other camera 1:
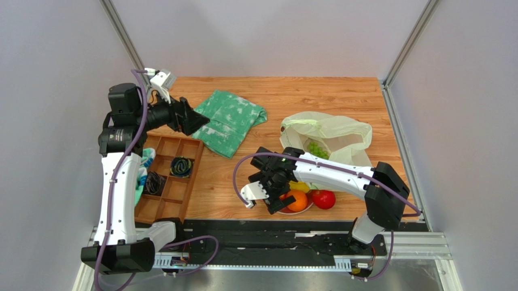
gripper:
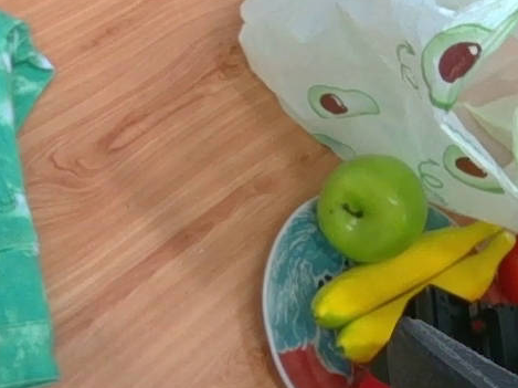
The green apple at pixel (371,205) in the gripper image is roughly 8 cm across.
